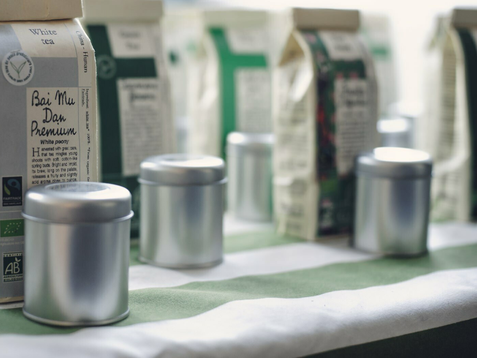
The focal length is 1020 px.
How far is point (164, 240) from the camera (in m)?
0.736
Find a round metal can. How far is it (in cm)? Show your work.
Pixel: (76, 253)
Opposite edges: (74, 325), (79, 181)
Size in the image = √((79 − 74)² + (325 − 181)²) = 144 px
Real size ≈ 8.4 cm
Distance from the camera = focal length × real size / size in the image = 1020 × 8.4 / 144 = 59.5 cm
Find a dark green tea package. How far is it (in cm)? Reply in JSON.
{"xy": [129, 87], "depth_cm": 81.0}
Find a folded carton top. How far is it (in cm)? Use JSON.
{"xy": [25, 5], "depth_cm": 66.0}
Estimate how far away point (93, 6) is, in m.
0.807
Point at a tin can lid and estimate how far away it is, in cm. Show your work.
Pixel: (77, 202)
Opposite edges: (25, 202), (130, 202)
Size in the image = 130 − 25 = 105 px
Real size ≈ 6.2 cm
Distance from the camera = focal length × real size / size in the image = 1020 × 6.2 / 105 = 60.2 cm
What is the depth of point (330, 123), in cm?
83.0
